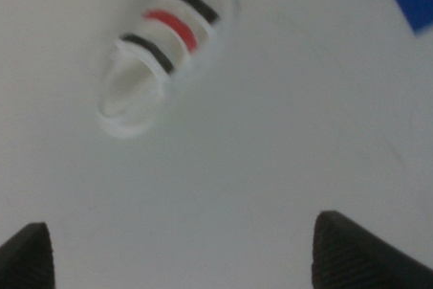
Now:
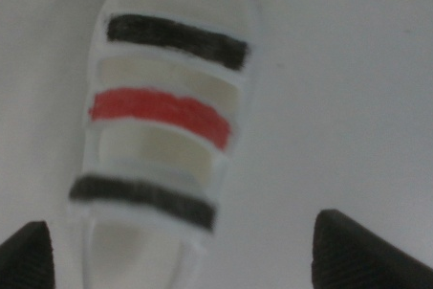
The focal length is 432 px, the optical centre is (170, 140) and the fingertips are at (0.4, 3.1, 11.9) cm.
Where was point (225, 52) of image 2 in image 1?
[208, 13]
